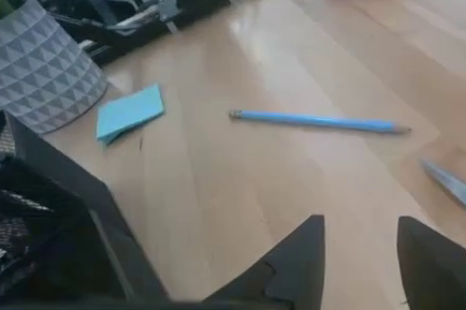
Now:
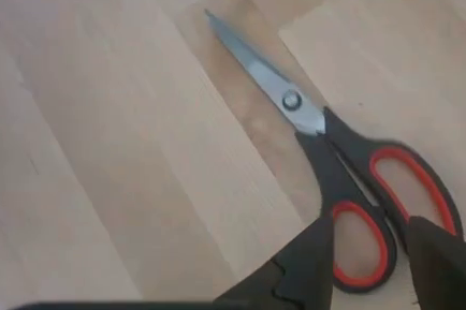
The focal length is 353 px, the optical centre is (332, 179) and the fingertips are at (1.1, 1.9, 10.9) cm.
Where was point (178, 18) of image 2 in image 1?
[391, 165]
